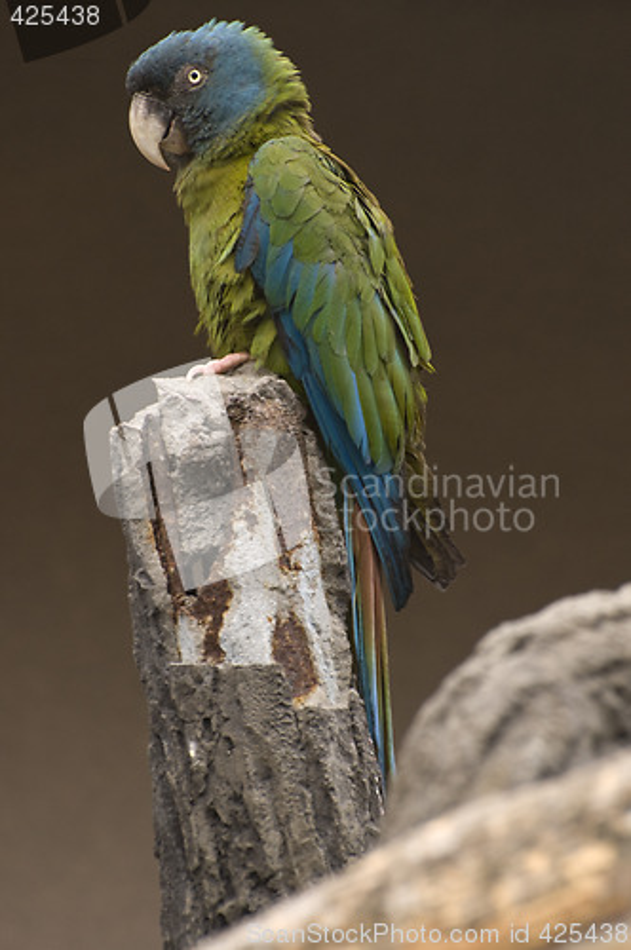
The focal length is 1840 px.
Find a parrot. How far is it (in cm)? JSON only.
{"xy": [303, 304], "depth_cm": 93.3}
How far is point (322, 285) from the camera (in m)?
0.93
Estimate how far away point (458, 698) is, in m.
0.57
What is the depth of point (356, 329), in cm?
93.5
